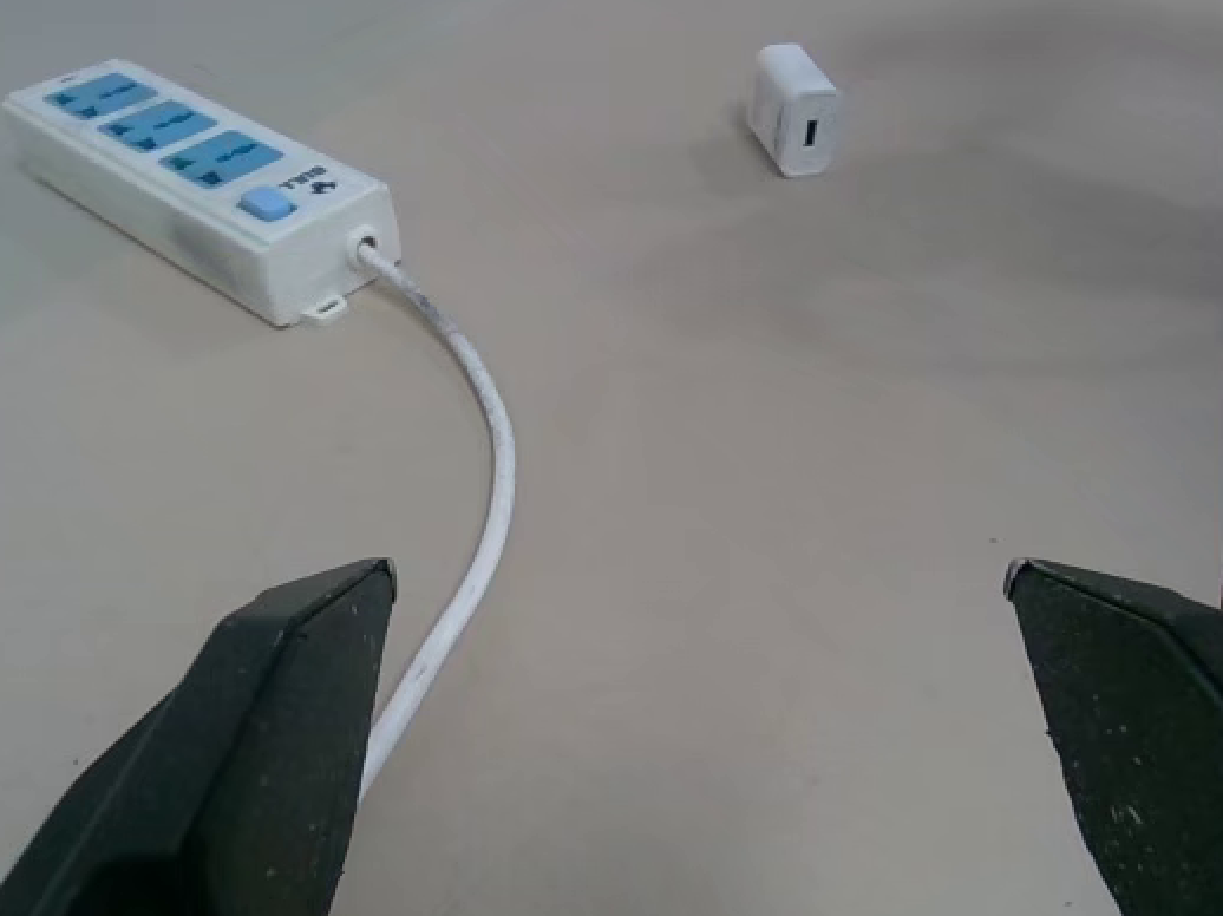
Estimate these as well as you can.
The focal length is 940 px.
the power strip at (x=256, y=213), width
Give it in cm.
6 cm
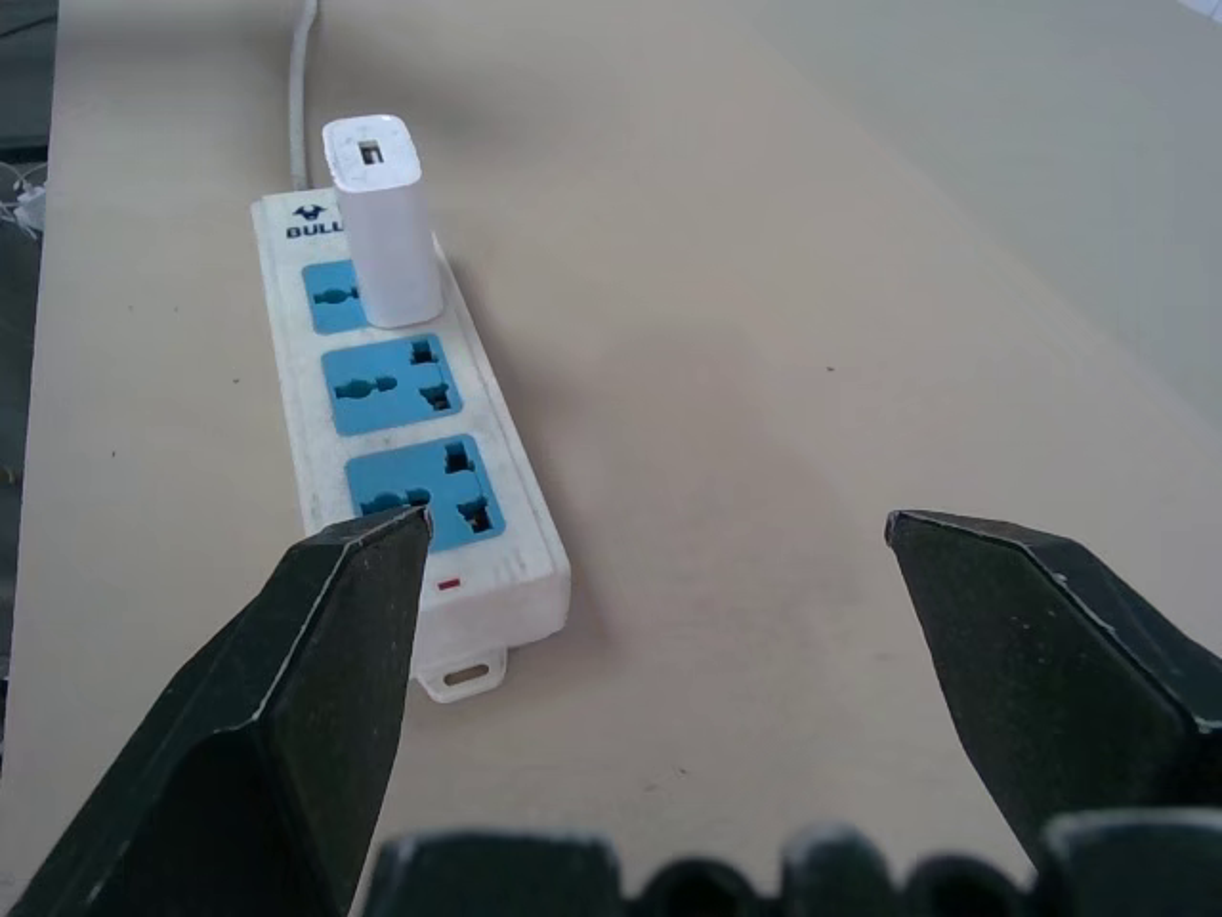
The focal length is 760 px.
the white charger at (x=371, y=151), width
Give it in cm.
2 cm
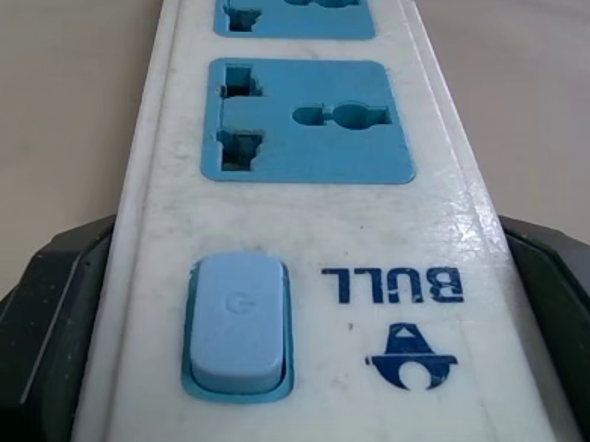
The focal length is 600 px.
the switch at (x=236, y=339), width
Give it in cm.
1 cm
